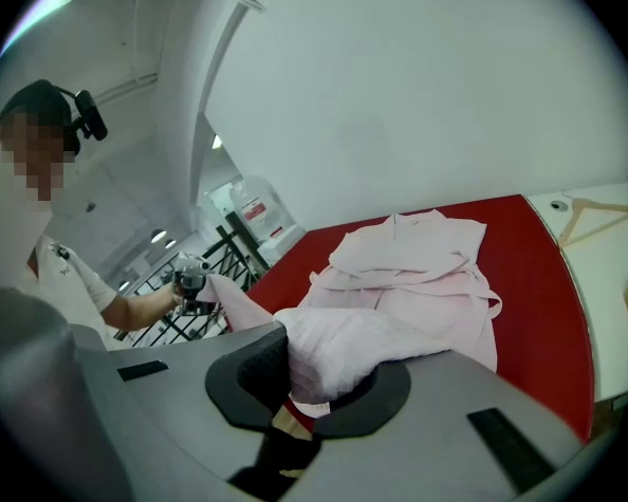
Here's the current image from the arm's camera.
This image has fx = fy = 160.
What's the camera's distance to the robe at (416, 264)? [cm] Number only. 39.0
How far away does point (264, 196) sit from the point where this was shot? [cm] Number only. 102.5
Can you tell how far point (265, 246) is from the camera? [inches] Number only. 43.2
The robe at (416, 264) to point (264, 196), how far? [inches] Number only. 38.2
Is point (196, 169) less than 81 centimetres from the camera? Nope.
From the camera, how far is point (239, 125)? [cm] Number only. 85.8
